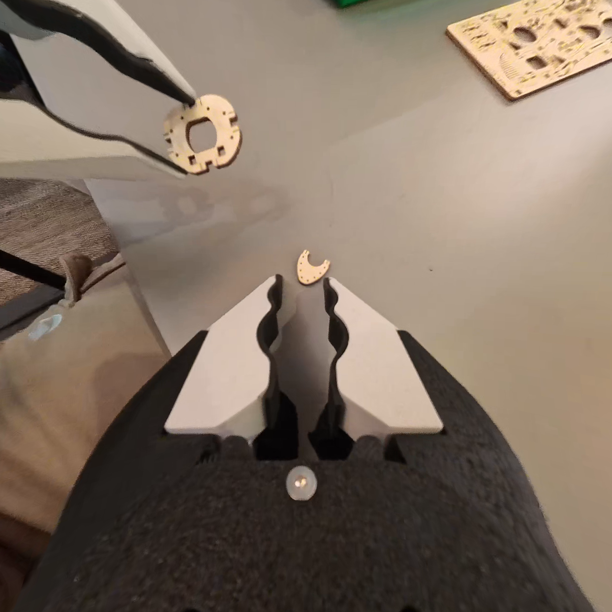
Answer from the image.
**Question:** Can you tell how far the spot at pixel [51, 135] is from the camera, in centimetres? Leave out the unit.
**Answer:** 8.1

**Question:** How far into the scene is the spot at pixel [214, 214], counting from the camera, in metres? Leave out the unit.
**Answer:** 0.165

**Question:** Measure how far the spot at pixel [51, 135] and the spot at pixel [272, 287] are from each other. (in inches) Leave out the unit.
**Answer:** 3.5

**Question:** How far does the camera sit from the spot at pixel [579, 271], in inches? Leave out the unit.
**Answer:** 6.6

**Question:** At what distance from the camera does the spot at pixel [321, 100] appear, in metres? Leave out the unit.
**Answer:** 0.196

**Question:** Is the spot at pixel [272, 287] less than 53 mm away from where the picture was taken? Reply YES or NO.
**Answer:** NO

